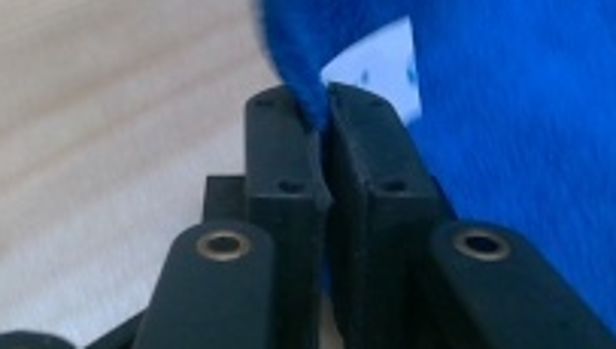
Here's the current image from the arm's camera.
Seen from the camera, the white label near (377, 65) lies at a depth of 0.122 meters.
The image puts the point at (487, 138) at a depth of 0.119 meters.
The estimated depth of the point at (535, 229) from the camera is 0.112 meters.
